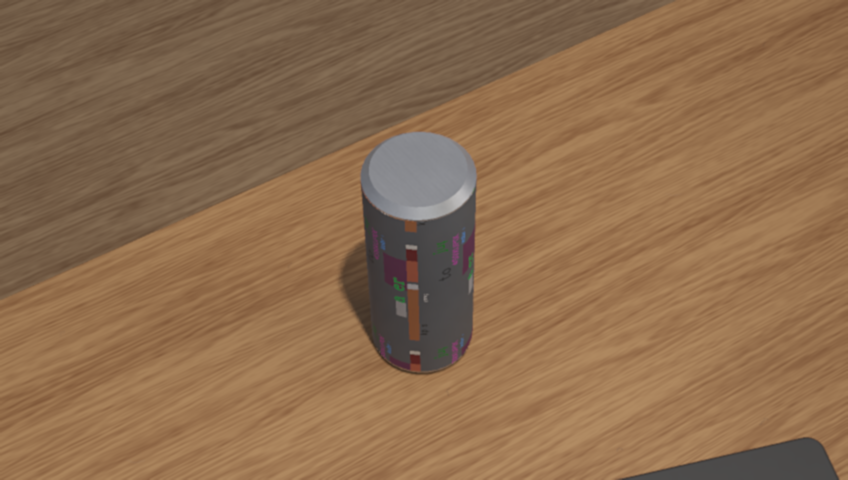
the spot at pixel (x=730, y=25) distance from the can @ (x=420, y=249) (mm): 342
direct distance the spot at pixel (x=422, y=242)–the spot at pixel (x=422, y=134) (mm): 52
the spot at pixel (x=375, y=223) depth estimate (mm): 635
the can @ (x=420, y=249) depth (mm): 636
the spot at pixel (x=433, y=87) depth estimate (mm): 1837
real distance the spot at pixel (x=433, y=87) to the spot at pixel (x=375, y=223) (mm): 1218
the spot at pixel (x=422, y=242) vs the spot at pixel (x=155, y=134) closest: spot at pixel (x=422, y=242)
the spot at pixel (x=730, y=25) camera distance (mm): 879
